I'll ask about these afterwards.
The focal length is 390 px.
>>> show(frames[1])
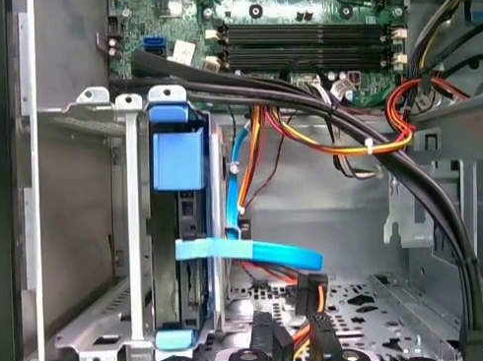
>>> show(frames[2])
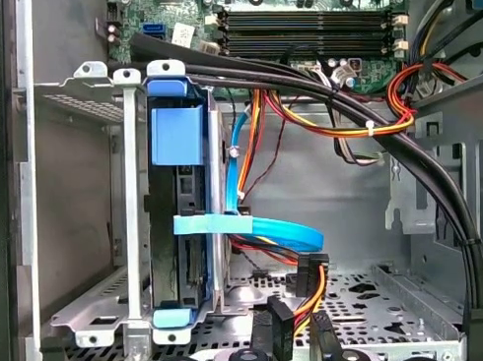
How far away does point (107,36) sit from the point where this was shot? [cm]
31.9 centimeters
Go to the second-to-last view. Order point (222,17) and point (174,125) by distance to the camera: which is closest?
Point (174,125)
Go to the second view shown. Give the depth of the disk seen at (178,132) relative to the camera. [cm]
18.0 centimeters
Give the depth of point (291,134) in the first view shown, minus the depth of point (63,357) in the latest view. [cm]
8.1 centimeters
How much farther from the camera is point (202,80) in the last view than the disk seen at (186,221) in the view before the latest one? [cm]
5.7 centimeters
